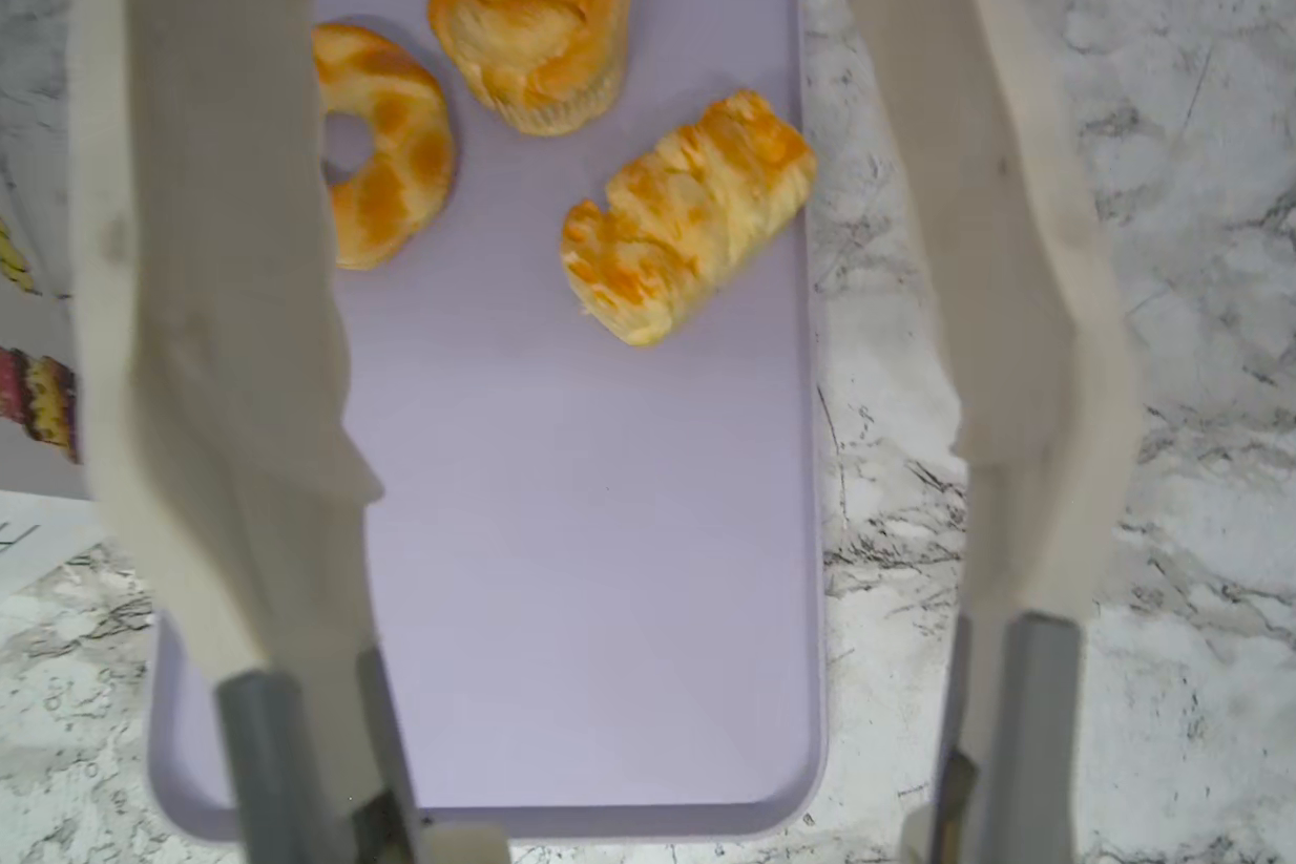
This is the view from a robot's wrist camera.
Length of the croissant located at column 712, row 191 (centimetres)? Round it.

Around 11 cm

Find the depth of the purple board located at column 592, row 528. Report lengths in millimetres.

Around 299 mm

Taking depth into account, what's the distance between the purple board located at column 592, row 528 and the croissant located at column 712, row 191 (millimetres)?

Around 138 mm

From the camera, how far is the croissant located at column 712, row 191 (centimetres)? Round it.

Around 28 cm

